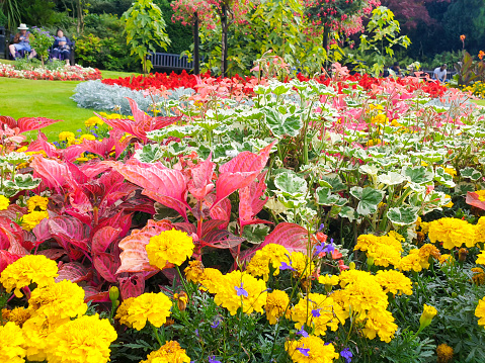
What is the distance between the pink leaf located at (138, 247) and the yellow flower cluster located at (145, 310), measured point to point? Roughly is fine. Around 5 inches.
How long does the yellow flower cluster located at (145, 310) measure from end to end? Roughly is fine. Around 2 inches.
Can the hand, opened 5 inches, get around the marigold bloom located at (58, 301)? Yes.
To grasp the pink leaf located at (138, 247), what opening width is needed? Roughly is fine. Around 2 inches.
The marigold bloom located at (58, 301) and the pink leaf located at (138, 247): which of them is farther from the lens? The pink leaf.
How long is the red coleus leaf located at (157, 182), as best you can tell? Roughly is fine. Around 5 inches.
